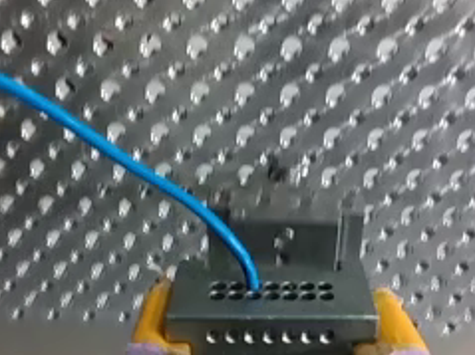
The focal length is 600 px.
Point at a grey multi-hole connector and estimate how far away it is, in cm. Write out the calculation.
Location: (293, 324)
Opposite edges: (171, 291), (370, 291)
Size in the image = 370 - 171 = 199 px
Physical size ≈ 4.1 cm
Distance from the camera = focal length * physical size / size in the image = 600 * 4.1 / 199 = 12.4 cm
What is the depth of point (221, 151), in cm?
27.7
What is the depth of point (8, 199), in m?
0.297
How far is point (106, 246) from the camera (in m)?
0.305
